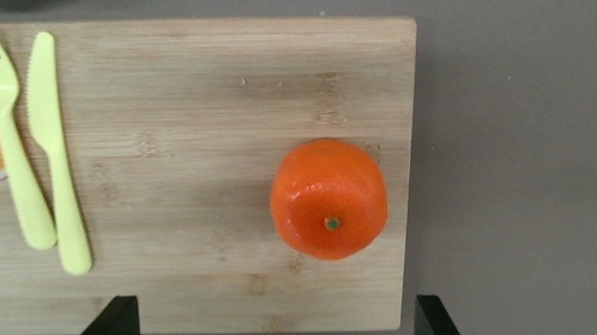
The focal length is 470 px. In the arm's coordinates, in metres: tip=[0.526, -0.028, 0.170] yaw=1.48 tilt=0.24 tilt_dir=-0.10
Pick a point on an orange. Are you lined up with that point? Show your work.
Orange: at (329, 193)
Where the gripper would land: (290, 166)
Offset right in the image: about 0.022 m
Offset up in the image: about -0.009 m
Image right, in the arm's axes = (cos(yaw), sin(yaw)) = (cos(1.48), sin(1.48)) = (0.091, 0.996)
Image up, in the arm's axes = (-sin(yaw), cos(yaw)) = (-0.996, 0.091)
Move = offset right * image right + offset up * image up = 0.022 * (0.091, 0.996) + (-0.009) * (-0.996, 0.091) = (0.011, 0.021) m
Target = tip + move = (0.526, -0.028) + (0.011, 0.021) = (0.537, -0.007) m
Length of the move = sqrt(0.011^2 + 0.021^2) = 0.024 m
Lined up (within 0.02 m)? 0.024 >= 0.02, so no
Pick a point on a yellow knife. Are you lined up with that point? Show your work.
Yellow knife: at (45, 121)
Where the gripper would land: (290, 166)
Offset right in the image: about -0.162 m
Offset up in the image: about 0.021 m
Image right, in the arm's axes = (cos(yaw), sin(yaw)) = (cos(1.48), sin(1.48)) = (0.091, 0.996)
Image up, in the arm's axes = (-sin(yaw), cos(yaw)) = (-0.996, 0.091)
Move = offset right * image right + offset up * image up = -0.162 * (0.091, 0.996) + 0.021 * (-0.996, 0.091) = (-0.036, -0.159) m
Target = tip + move = (0.526, -0.028) + (-0.036, -0.159) = (0.490, -0.187) m
Length of the move = sqrt((-0.036)^2 + (-0.159)^2) = 0.163 m
Lined up (within 0.02 m)? 0.163 >= 0.02, so no
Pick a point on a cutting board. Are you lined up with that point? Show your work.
Cutting board: at (185, 111)
Where the gripper would land: (290, 166)
Offset right in the image: about -0.071 m
Offset up in the image: about 0.025 m
Image right, in the arm's axes = (cos(yaw), sin(yaw)) = (cos(1.48), sin(1.48)) = (0.091, 0.996)
Image up, in the arm's axes = (-sin(yaw), cos(yaw)) = (-0.996, 0.091)
Move = offset right * image right + offset up * image up = -0.071 * (0.091, 0.996) + 0.025 * (-0.996, 0.091) = (-0.031, -0.068) m
Target = tip + move = (0.526, -0.028) + (-0.031, -0.068) = (0.495, -0.096) m
Length of the move = sqrt((-0.031)^2 + (-0.068)^2) = 0.075 m
Lined up (within 0.02 m)? 0.075 >= 0.02, so no
